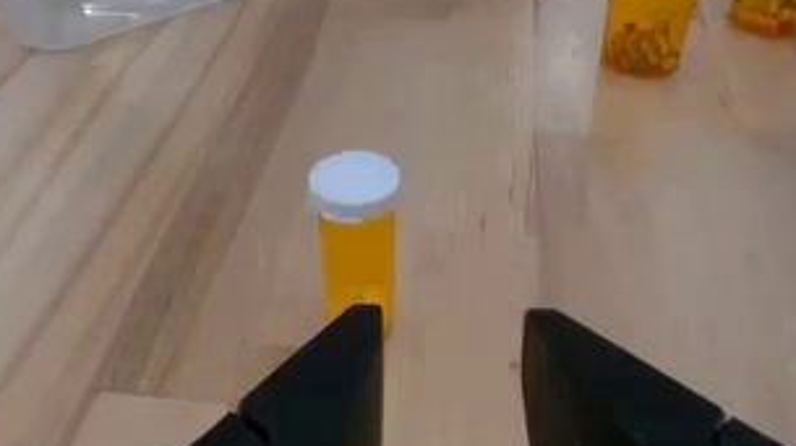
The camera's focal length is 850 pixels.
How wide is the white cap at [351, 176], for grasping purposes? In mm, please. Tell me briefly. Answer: Width-wise, the white cap at [351, 176] comes in at 26 mm.
